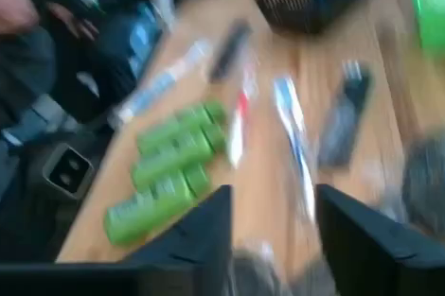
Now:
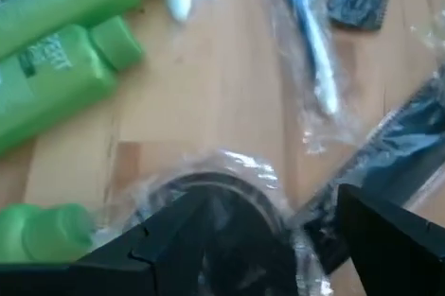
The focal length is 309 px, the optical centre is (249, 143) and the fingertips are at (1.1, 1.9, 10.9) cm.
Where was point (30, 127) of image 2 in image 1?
[148, 225]
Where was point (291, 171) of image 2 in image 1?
[288, 255]
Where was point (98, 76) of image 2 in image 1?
[186, 197]
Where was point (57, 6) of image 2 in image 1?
[171, 161]
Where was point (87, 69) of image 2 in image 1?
[182, 194]
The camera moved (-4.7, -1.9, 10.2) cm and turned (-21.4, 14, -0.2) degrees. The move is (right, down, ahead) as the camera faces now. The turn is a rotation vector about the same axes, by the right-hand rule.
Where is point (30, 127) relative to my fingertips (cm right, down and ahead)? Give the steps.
In image 1: (148, 225)
Lens distortion: small, but the shift is too small to rely on once the turn is undone
Depth by eye ~ 13.8 cm
Right of the camera = (x - centre x) * depth / focal length = (30 - 249) * 13.8 / 309 = -9.8 cm
Down from the camera = (y - centre y) * depth / focal length = (127 - 143) * 13.8 / 309 = -0.7 cm
From the fingertips = (right, down, depth) - fingertips = (-9.8, -0.7, 13.8) - (1.1, 1.9, 10.9) = (-10.9, -2.6, 2.9) cm
Would closing now pinch that exact spot? no
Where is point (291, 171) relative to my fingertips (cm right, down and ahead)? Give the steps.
In image 1: (288, 255)
Lens distortion: small
With the camera's turn undone = (288, 255) rotated by (21.4, -14, 0.2) degrees = (211, 134)
Parallax in x = 211 - 291 = -80 px
Pixels from centre = 211 - 249 = -38 px
Depth = (focal length * move right - pixels from centre * move ahead) / parallax = (309 * (-4.7) - (-38) * 10.2) / (-80) = (-1452.3 - (-387.6)) / (-80) = -1064.7 / (-80) = 13.3 cm
Right of the camera = (x - centre x) * depth / focal length = (291 - 249) * 13.3 / 309 = 1.8 cm
Down from the camera = (y - centre y) * depth / focal length = (171 - 143) * 13.3 / 309 = 1.2 cm
From the fingertips = (right, down, depth) - fingertips = (1.8, 1.2, 13.3) - (1.1, 1.9, 10.9) = (0.7, -0.7, 2.4) cm
Would closing now pinch that exact spot? no
